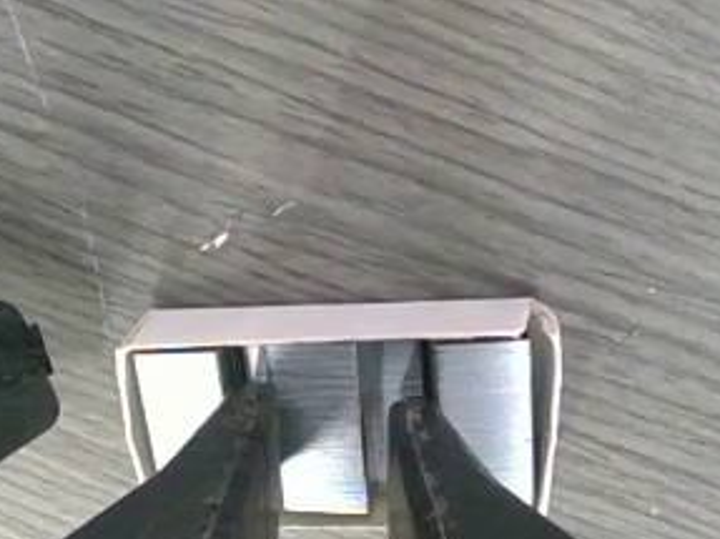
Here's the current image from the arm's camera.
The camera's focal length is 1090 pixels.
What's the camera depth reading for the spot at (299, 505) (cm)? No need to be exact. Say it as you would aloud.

sixteen centimetres

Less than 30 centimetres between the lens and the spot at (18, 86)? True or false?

true

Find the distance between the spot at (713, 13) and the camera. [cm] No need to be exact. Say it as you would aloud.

thirteen centimetres

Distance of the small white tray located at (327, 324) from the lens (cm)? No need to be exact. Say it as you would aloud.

fifteen centimetres

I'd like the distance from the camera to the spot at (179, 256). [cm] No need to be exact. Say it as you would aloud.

fifteen centimetres

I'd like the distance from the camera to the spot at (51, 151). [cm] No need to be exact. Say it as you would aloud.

fifteen centimetres

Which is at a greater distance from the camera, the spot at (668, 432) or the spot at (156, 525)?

the spot at (668, 432)

